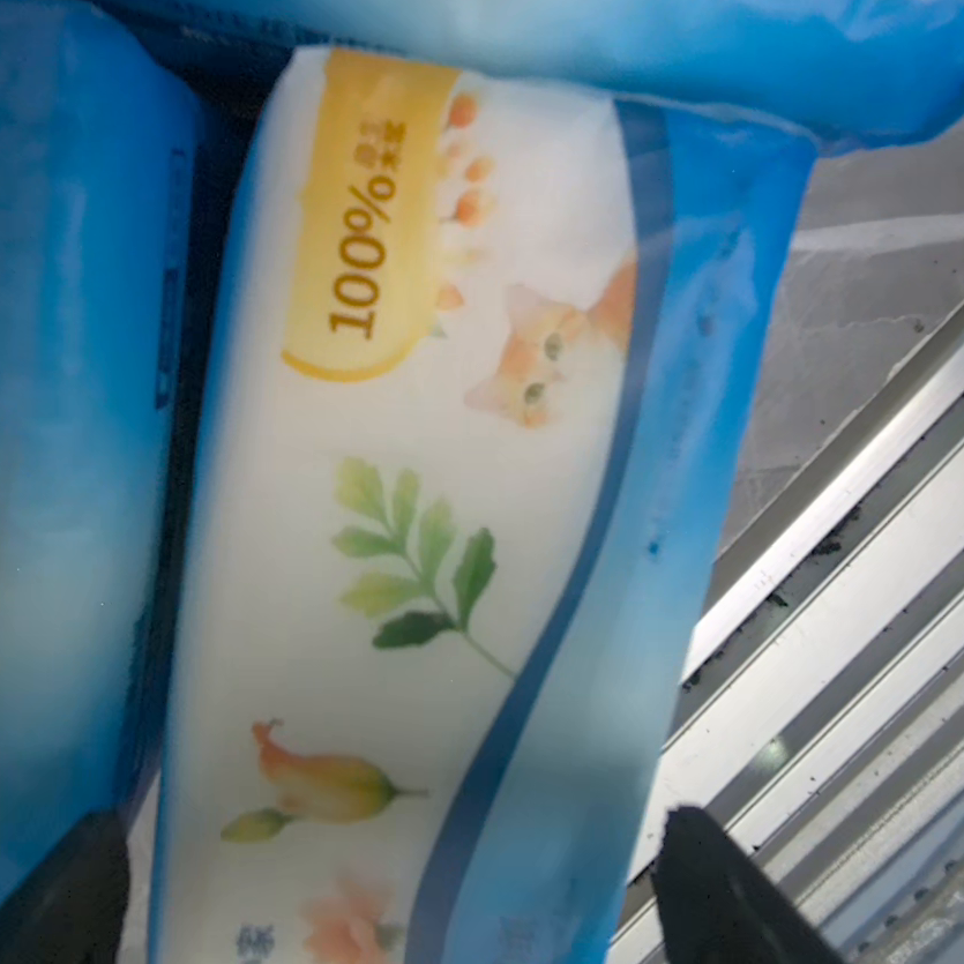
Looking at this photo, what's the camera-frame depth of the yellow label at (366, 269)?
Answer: Approximately 8.6 cm.
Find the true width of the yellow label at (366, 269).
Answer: 1.5 cm
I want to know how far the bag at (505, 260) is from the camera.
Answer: Close to 8.6 cm.
